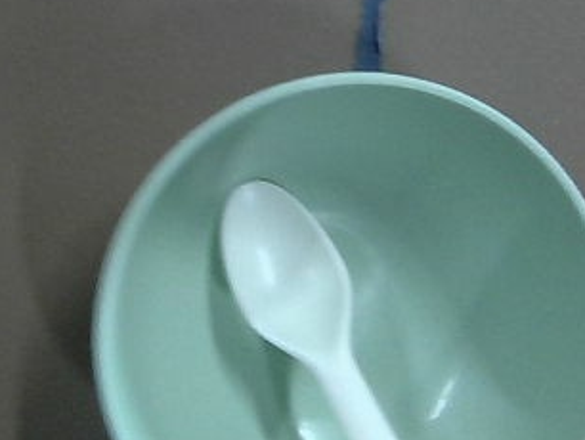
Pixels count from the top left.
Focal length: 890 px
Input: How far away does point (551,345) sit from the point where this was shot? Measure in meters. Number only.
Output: 0.252
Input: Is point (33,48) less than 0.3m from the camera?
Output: Yes
